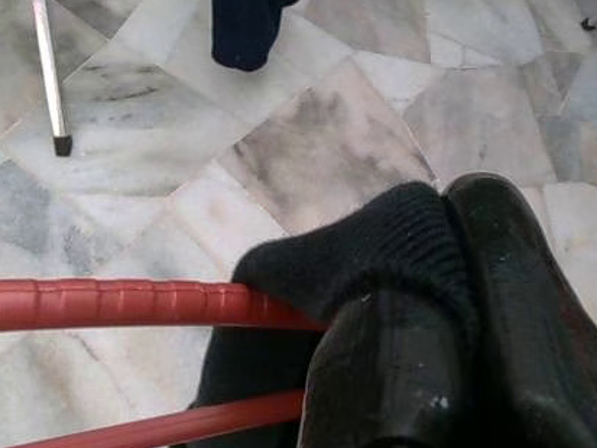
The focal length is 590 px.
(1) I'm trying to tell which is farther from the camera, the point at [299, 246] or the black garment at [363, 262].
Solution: The point at [299, 246].
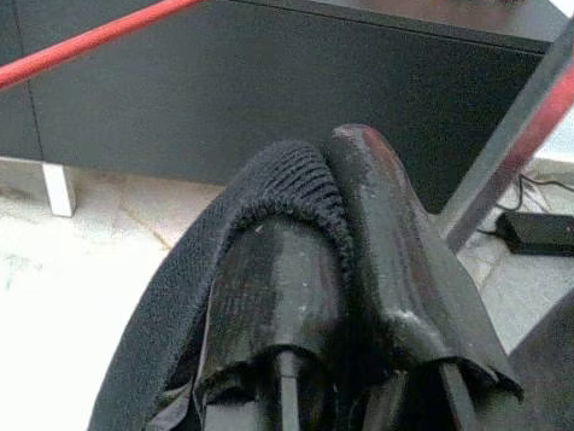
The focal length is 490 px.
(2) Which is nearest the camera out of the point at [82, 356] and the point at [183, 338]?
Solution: The point at [183, 338].
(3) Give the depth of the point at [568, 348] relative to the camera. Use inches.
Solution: 18.7 in.
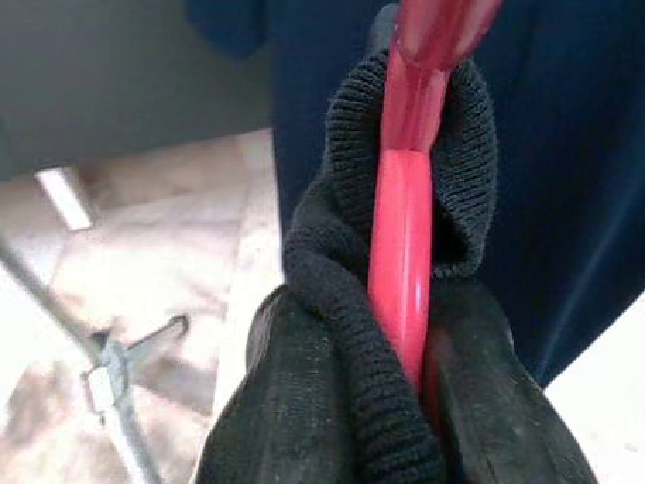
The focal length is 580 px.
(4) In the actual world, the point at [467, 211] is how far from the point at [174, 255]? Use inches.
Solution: 32.9 in.
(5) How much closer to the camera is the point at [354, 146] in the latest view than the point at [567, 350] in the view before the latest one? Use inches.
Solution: 15.4 in.
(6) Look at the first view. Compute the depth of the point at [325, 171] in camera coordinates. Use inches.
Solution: 37.8 in.
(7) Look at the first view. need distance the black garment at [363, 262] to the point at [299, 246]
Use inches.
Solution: 1.3 in.
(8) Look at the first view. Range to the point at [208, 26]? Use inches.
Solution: 44.6 in.
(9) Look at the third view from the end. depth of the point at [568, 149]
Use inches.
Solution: 40.2 in.
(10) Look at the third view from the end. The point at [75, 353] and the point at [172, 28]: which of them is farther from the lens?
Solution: The point at [172, 28].
